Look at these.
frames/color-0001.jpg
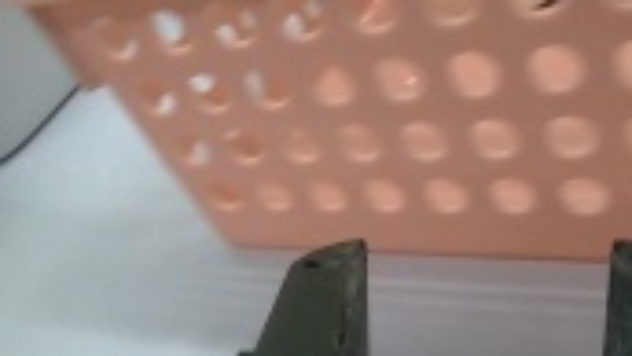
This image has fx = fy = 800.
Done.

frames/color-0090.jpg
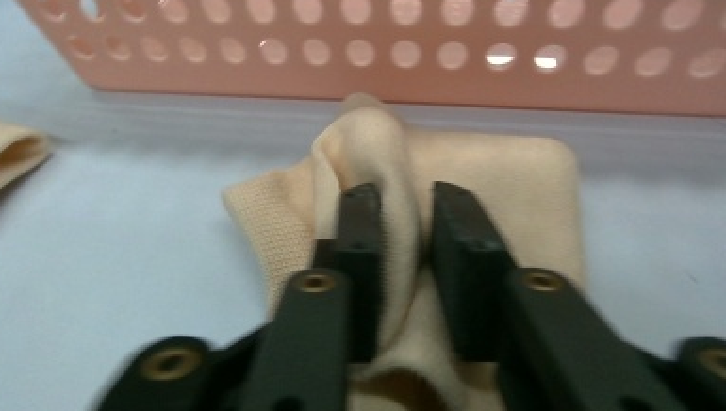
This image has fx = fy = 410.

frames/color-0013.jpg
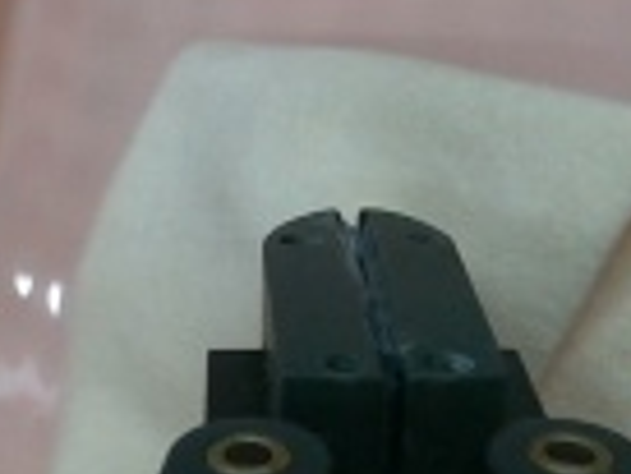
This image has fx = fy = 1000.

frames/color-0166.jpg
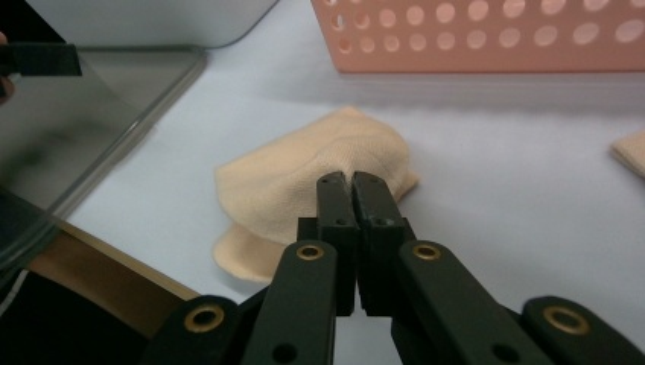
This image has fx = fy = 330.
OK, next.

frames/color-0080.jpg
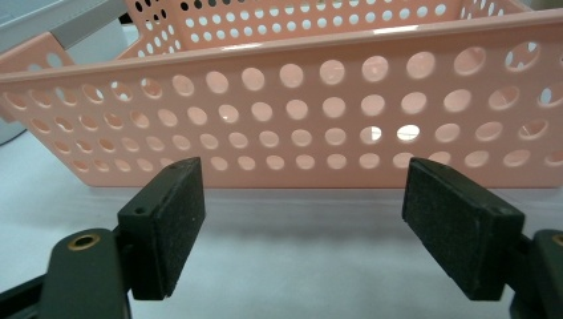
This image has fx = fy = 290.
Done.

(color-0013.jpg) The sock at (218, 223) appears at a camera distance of 15 centimetres.
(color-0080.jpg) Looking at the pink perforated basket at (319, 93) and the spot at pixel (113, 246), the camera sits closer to the spot at pixel (113, 246).
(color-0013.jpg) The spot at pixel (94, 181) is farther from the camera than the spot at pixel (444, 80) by 3 centimetres.
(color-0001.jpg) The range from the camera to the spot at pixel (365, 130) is 17 centimetres.
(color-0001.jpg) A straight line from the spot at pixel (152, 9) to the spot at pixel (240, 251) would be 8 centimetres long.
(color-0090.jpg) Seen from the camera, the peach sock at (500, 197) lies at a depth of 10 centimetres.
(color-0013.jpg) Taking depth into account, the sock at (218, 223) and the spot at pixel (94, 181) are 4 centimetres apart.
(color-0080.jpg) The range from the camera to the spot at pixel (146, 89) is 12 centimetres.
